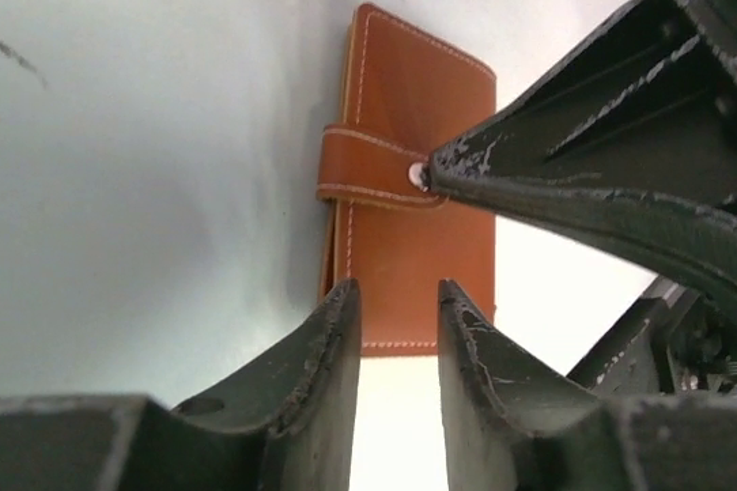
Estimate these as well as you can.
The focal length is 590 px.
Relative to my fingertips, how far to the side is the strap? Answer in centimeters.
Answer: left by 0.9
Along the line the hand is pointing, how far ahead of the fingertips does the strap lie? Answer in centimeters.
Answer: 3.8
